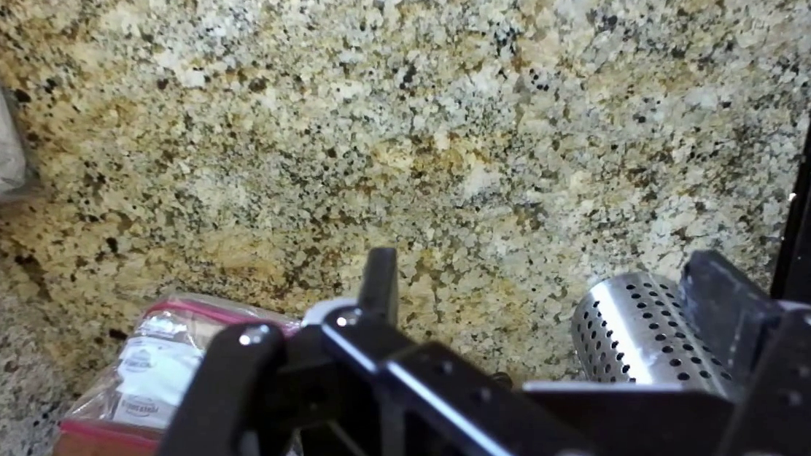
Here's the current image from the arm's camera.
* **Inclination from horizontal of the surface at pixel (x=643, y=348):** 90 degrees
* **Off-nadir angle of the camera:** 25 degrees
